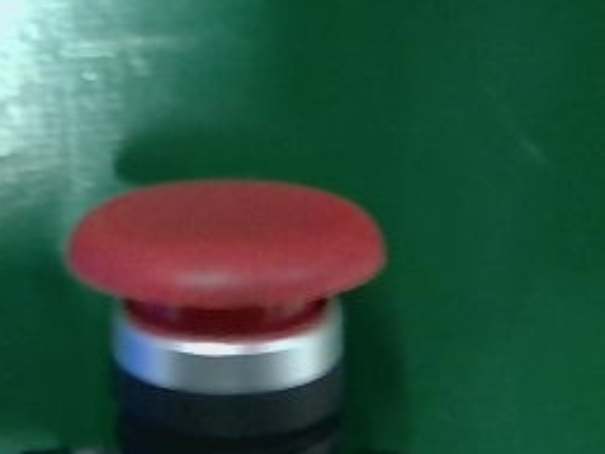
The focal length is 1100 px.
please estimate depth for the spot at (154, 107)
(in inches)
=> 6.4 in.
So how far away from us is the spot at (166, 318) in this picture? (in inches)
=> 5.5 in.
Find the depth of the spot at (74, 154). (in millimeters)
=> 162 mm.
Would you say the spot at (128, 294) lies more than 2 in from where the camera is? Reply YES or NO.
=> YES.
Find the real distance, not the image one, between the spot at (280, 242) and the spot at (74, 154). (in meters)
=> 0.040 m.
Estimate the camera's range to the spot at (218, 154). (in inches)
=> 6.5 in.
